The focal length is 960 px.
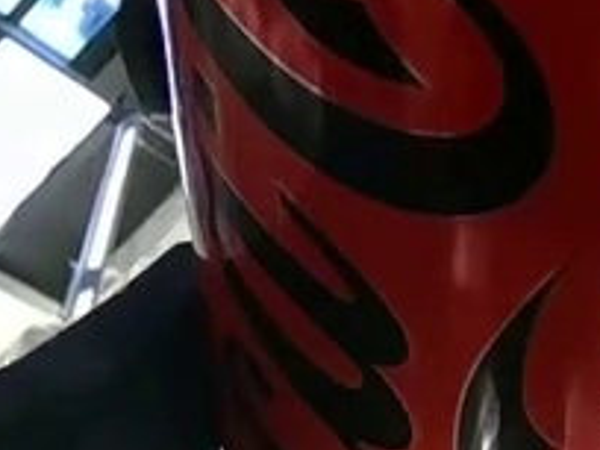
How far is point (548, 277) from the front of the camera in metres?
0.07

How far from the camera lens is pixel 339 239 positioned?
0.243 ft

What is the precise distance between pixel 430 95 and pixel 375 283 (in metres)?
0.02

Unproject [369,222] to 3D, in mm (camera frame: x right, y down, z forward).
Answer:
(5, 0, 72)

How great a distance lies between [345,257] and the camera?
74 mm

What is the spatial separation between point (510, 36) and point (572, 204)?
0.01 metres

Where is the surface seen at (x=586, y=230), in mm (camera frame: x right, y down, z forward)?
(21, 0, 68)

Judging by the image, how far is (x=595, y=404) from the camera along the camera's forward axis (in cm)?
7.5

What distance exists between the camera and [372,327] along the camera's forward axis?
76 millimetres

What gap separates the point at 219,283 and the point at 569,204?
33 mm

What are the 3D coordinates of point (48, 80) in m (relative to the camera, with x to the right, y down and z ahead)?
(-0.941, -0.558, 3.781)

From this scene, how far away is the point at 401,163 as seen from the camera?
6.9 cm

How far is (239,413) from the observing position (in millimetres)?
90

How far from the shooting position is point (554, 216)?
0.223ft

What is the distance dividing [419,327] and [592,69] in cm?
2.4

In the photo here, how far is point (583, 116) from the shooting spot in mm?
65
